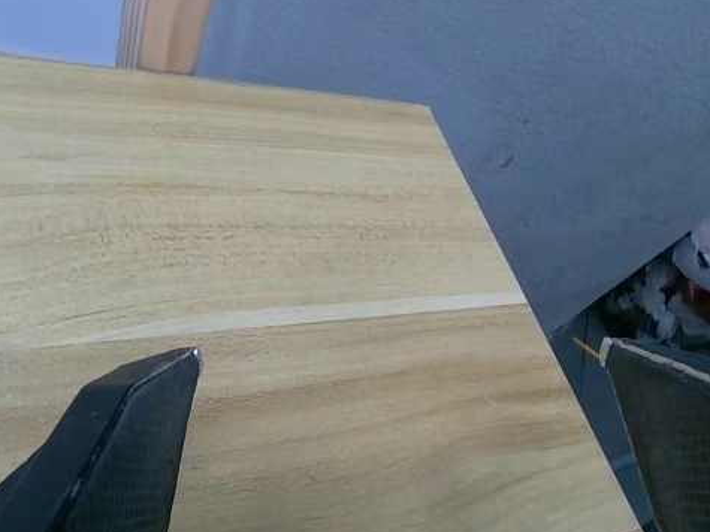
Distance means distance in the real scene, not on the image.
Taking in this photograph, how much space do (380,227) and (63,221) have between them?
103 millimetres

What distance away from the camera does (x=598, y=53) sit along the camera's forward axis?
52.4 centimetres

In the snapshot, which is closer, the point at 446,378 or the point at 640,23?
the point at 446,378

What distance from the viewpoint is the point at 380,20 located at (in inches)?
17.22

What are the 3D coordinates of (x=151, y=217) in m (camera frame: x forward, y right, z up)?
(0.181, -0.063, 0.015)

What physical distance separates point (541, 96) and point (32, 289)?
51.4 centimetres

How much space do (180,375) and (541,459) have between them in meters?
0.105

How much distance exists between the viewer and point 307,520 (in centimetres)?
12.6

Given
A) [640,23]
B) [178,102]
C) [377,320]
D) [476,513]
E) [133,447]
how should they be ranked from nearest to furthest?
[133,447]
[476,513]
[377,320]
[178,102]
[640,23]

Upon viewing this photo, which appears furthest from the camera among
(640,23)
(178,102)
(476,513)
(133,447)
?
(640,23)

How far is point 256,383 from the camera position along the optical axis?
14.8cm

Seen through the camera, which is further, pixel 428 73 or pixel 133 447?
pixel 428 73

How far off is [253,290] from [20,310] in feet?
0.200

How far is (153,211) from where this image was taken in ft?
0.601

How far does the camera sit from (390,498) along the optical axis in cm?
13.5

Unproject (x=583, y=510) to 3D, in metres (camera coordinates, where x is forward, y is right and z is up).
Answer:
(0.147, 0.059, -0.063)

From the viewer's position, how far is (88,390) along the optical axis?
0.079 metres

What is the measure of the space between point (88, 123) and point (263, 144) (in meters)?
0.061

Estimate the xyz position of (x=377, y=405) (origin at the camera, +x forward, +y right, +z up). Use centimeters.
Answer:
(15.3, 0.6, -3.7)

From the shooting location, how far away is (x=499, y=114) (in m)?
0.577

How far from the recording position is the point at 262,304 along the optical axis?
16.9 cm

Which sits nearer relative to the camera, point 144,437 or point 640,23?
point 144,437

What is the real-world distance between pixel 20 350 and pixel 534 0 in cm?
48.0
